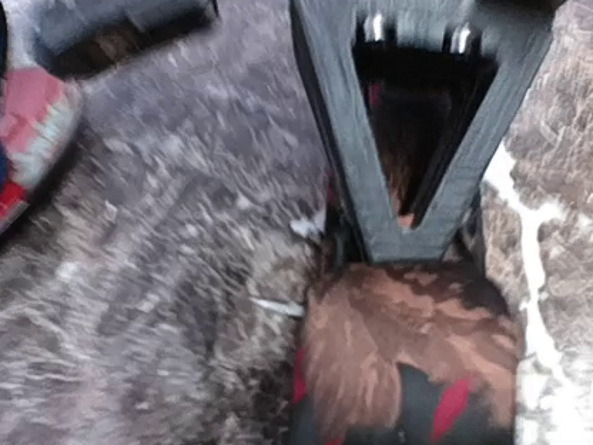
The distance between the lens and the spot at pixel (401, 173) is 129 millimetres.
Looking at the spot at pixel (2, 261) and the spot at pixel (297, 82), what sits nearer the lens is the spot at pixel (2, 261).
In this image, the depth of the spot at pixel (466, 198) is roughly 116 millimetres.
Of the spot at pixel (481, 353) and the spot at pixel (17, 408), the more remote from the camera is the spot at pixel (17, 408).
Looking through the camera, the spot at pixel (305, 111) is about 206 millimetres away.
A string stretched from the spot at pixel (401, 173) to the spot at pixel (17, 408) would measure 140 millimetres.
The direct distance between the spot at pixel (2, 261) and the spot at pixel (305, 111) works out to 142 millimetres.
